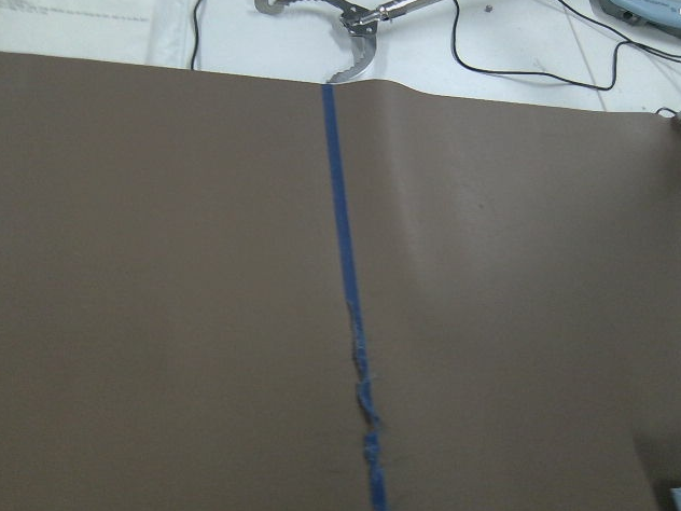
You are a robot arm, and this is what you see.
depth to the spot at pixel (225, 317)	13 inches
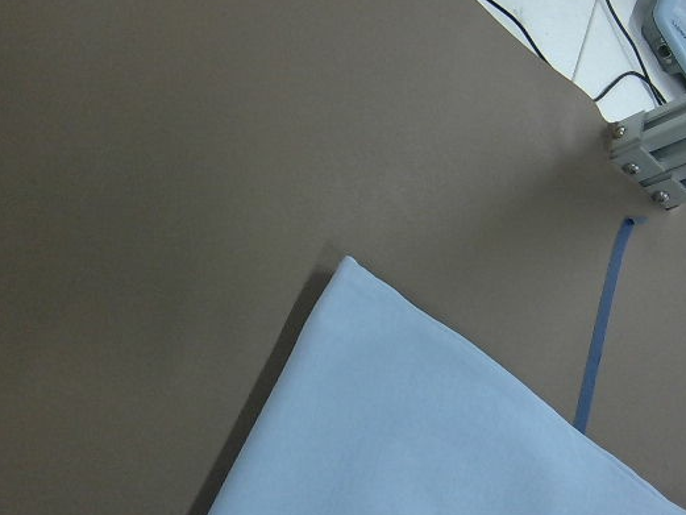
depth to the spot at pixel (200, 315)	10 inches
